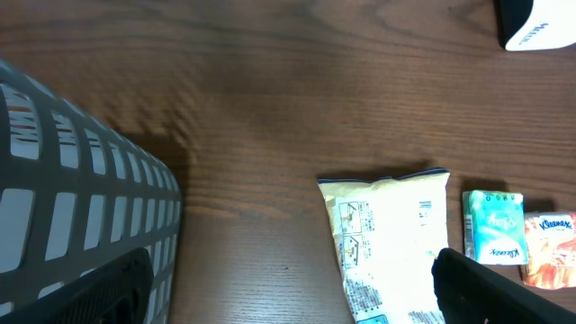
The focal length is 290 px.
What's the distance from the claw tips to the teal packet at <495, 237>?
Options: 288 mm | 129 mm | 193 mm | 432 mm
288 mm
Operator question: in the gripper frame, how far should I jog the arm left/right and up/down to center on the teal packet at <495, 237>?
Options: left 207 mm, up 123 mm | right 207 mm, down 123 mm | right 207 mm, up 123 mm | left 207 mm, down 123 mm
right 207 mm, down 123 mm
